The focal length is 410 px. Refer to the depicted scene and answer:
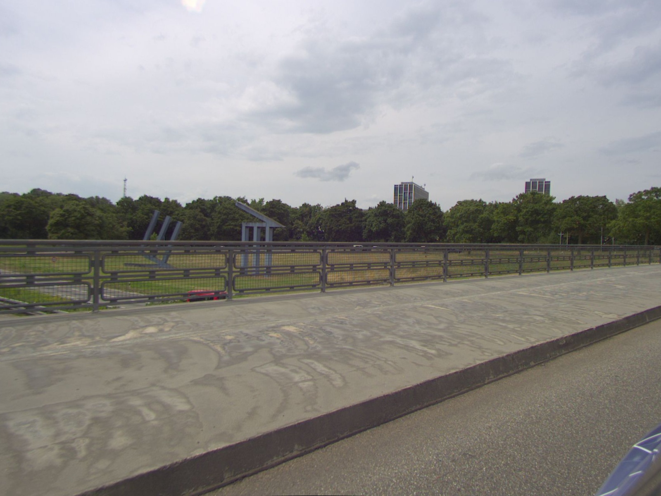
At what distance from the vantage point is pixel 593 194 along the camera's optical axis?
77.1m

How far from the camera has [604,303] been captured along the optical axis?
8609 mm

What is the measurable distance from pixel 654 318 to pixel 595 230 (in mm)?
76333

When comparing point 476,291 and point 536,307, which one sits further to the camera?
point 476,291

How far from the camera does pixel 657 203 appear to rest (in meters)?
63.0

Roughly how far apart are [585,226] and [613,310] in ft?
268

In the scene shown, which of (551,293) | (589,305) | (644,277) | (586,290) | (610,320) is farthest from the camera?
(644,277)

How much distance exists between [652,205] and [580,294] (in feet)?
235

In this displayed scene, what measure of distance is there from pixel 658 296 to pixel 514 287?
3.13 metres

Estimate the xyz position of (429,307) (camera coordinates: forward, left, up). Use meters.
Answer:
(7.50, -1.83, -1.03)

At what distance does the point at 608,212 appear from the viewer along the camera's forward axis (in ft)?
245

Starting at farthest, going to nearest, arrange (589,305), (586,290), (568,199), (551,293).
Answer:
(568,199) > (586,290) > (551,293) > (589,305)

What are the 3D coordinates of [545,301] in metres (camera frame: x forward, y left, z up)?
(8.59, -4.47, -1.07)

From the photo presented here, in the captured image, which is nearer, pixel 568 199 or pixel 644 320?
pixel 644 320

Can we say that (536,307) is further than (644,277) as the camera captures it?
No

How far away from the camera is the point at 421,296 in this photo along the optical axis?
8.61 m

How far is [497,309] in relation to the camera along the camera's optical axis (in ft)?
24.7

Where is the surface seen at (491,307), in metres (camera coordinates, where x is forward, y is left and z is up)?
(7.75, -3.04, -1.06)

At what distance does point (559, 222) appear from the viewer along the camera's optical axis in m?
77.4

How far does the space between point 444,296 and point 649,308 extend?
3.87m

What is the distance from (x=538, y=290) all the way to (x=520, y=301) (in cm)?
204

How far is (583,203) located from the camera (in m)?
74.6

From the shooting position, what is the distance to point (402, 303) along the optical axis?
772cm
